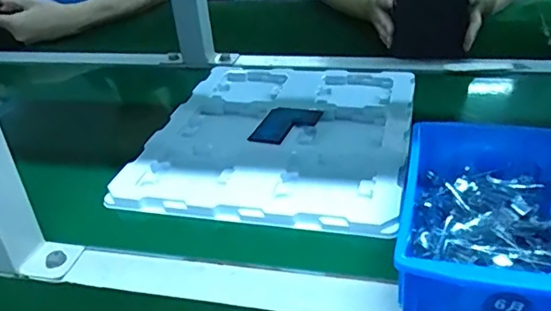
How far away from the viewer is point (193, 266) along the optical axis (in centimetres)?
45.0

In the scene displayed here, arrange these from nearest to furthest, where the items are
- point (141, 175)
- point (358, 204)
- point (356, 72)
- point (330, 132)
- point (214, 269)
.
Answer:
1. point (214, 269)
2. point (358, 204)
3. point (141, 175)
4. point (330, 132)
5. point (356, 72)

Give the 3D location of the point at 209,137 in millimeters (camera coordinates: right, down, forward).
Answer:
(-77, -21, 632)

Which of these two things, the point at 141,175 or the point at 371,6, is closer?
the point at 141,175

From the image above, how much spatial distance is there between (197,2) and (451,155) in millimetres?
469

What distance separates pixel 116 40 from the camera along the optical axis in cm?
107.1

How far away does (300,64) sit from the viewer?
790 mm

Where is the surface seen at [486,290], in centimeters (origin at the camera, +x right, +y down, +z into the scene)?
(13.0, 8.3, 33.3)

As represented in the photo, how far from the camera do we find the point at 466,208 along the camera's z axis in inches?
16.96

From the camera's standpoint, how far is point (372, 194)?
492 mm

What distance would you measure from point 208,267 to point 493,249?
22.1cm

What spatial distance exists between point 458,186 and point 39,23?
820mm

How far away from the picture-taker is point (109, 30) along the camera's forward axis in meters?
1.056

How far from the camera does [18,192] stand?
455 mm

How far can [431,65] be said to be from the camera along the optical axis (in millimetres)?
747

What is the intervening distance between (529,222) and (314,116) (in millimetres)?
288

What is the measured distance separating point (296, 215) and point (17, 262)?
0.781ft

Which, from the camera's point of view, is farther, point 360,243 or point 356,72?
point 356,72

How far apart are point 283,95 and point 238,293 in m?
0.336

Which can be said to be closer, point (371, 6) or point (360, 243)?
point (360, 243)

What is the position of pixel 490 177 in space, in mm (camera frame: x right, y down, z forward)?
(186, 19, 468)

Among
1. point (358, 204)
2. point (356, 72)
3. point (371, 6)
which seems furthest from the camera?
point (371, 6)

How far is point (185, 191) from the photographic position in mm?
539
